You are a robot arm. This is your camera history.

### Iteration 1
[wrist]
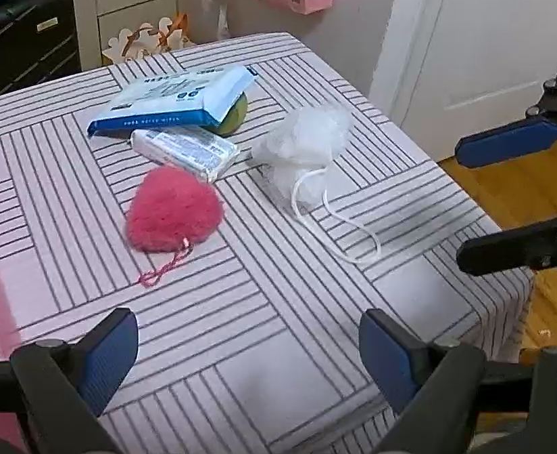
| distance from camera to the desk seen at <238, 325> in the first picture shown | 0.321 m |

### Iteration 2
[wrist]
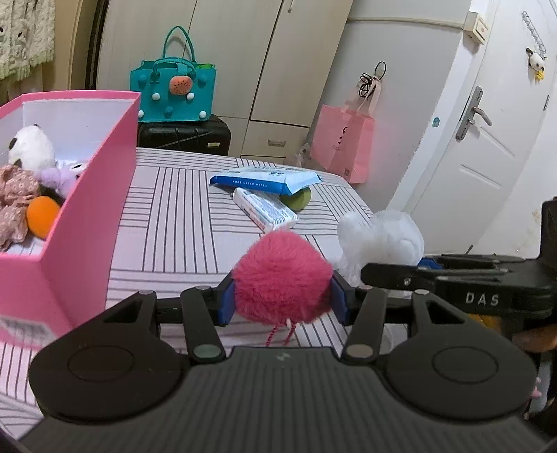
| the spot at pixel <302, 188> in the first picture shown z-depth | 0.380 m |

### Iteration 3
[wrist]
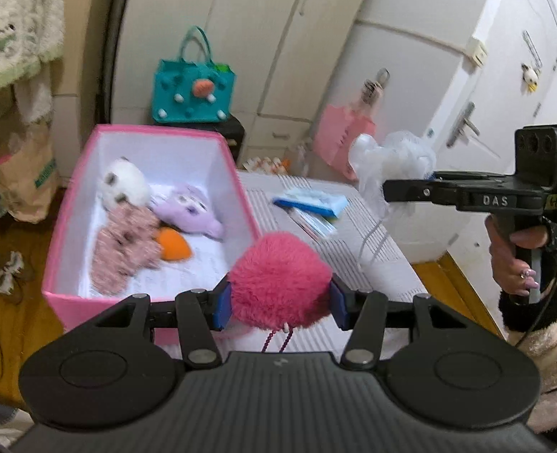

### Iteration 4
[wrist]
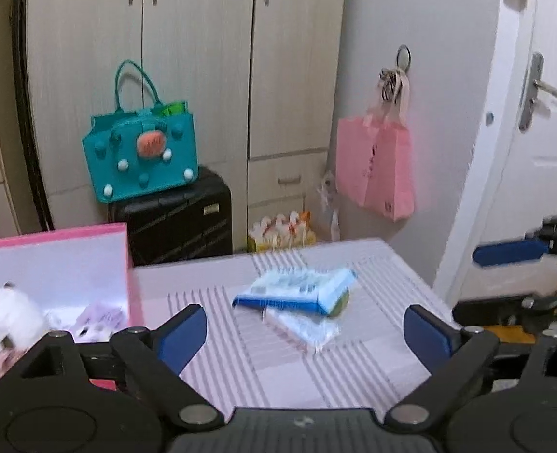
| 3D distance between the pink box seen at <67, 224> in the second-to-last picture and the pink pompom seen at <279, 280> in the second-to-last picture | 0.223 m |
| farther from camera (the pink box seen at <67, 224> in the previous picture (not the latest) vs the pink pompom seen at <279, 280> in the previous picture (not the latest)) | the pink box |
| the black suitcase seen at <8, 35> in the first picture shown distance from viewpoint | 0.819 m |
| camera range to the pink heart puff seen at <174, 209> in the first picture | 0.333 m |
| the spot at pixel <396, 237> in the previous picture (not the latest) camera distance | 1.296 m |
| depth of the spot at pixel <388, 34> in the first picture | 0.950 m |
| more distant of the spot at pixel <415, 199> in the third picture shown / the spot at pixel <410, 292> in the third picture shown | the spot at pixel <410, 292> in the third picture shown |
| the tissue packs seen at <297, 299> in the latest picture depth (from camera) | 0.379 m |
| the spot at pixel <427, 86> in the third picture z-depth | 0.799 m |
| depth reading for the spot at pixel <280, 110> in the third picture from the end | 1.196 m |
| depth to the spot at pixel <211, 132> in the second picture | 0.898 m |
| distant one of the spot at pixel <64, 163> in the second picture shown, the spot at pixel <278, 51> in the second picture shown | the spot at pixel <278, 51> in the second picture shown |
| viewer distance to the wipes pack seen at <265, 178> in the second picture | 0.310 m |
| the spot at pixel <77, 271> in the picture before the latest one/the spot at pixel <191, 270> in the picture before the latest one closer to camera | the spot at pixel <77, 271> in the picture before the latest one |
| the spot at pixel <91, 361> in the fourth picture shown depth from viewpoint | 0.082 m |
